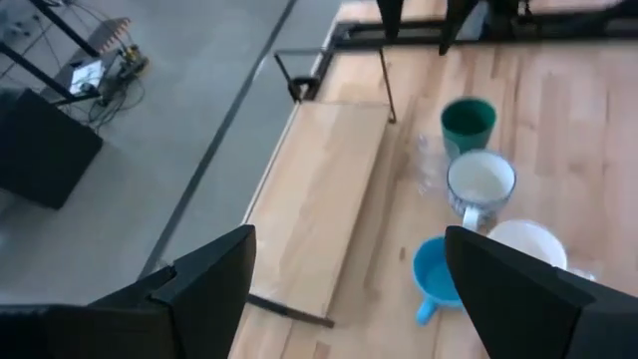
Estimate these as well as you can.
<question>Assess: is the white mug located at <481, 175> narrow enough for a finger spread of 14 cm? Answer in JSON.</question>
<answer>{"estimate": true}</answer>
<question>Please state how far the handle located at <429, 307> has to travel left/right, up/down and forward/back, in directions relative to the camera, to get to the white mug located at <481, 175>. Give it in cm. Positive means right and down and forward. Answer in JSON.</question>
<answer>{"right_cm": 8.9, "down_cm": -16.3, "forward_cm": 5.0}</answer>
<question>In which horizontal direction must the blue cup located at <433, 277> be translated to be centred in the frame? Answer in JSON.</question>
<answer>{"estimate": "left"}</answer>
